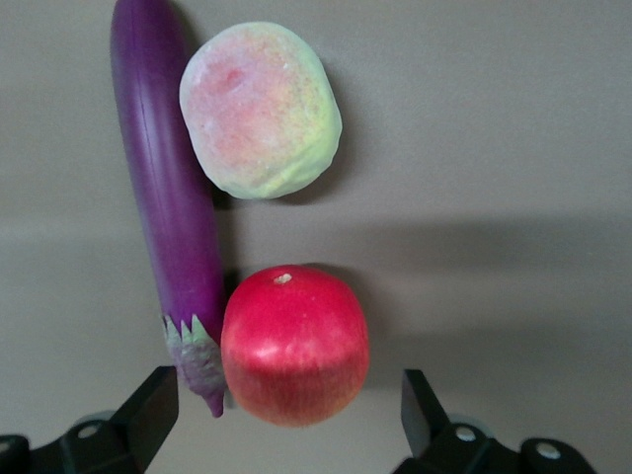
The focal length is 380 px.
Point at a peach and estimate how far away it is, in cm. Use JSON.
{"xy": [262, 114], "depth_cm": 15.2}
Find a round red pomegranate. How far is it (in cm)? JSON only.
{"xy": [294, 338], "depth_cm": 16.3}
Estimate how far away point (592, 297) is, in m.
0.199
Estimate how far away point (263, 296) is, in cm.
17.5
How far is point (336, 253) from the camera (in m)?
0.220
